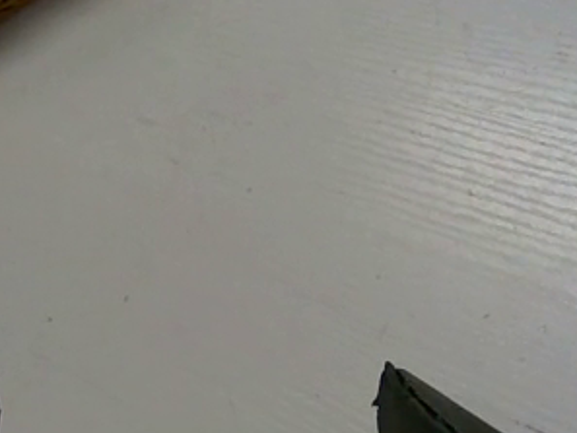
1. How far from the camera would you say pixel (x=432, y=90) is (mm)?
It's 290 millimetres away.
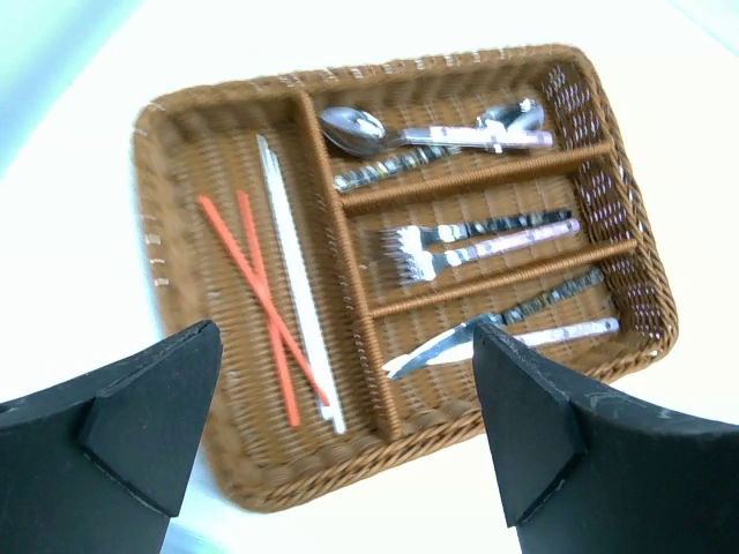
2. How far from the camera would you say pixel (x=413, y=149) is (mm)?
It's 397 millimetres away.
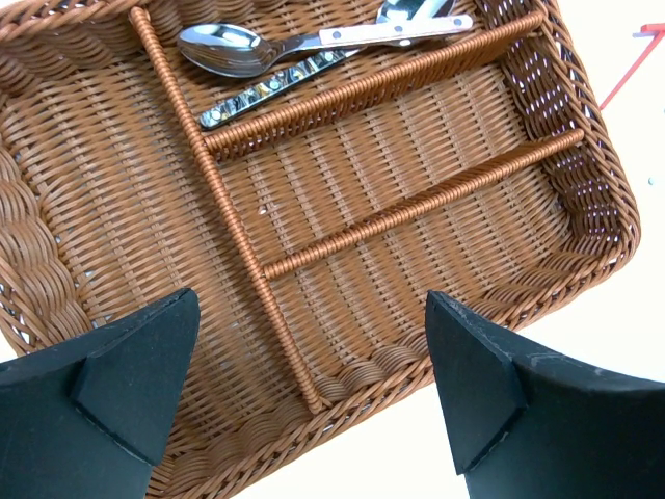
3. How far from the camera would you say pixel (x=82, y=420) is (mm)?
It's 80 millimetres away.
